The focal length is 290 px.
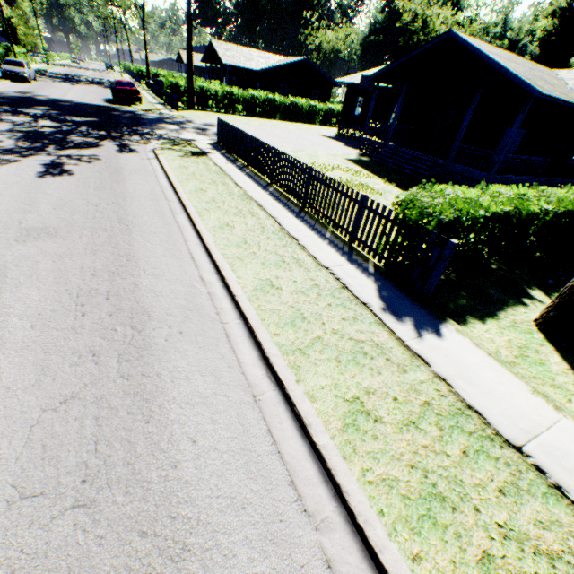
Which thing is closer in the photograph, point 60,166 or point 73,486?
point 73,486

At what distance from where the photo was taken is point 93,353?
3.58 m

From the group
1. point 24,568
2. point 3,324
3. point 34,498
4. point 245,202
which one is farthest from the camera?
point 245,202

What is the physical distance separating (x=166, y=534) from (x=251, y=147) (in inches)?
492

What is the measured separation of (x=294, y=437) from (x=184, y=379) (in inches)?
57.6

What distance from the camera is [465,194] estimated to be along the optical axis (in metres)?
6.43

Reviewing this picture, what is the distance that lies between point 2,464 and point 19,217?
18.5 feet

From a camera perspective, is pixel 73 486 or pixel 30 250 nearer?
pixel 73 486

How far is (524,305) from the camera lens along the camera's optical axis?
20.4ft

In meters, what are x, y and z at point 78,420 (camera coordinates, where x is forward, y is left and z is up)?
(2.90, 2.11, -1.35)

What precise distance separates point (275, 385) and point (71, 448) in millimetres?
2112

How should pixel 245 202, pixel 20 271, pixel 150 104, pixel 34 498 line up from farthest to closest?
pixel 150 104 → pixel 245 202 → pixel 20 271 → pixel 34 498

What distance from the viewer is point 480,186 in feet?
21.8

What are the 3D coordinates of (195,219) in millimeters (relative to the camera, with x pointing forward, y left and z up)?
(7070, 2265, 1668)

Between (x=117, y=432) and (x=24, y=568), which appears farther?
(x=117, y=432)

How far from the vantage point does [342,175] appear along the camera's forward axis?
14.2m

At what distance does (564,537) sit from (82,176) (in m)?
12.0

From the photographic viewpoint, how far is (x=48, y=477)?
2.48 meters

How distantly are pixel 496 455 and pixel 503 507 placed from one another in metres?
0.55

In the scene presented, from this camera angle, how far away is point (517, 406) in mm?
3762

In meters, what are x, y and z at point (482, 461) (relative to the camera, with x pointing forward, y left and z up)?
(3.07, -2.09, -1.87)

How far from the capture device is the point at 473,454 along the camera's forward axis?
123 inches

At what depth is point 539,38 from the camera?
38375 millimetres
